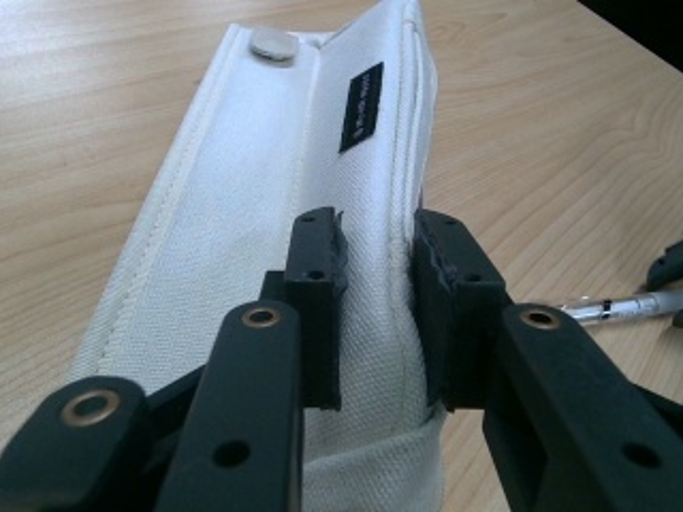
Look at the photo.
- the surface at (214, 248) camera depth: 18 cm
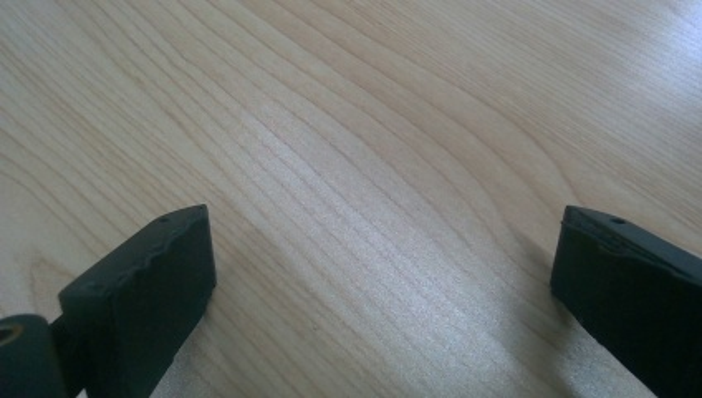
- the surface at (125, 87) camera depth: 13 cm
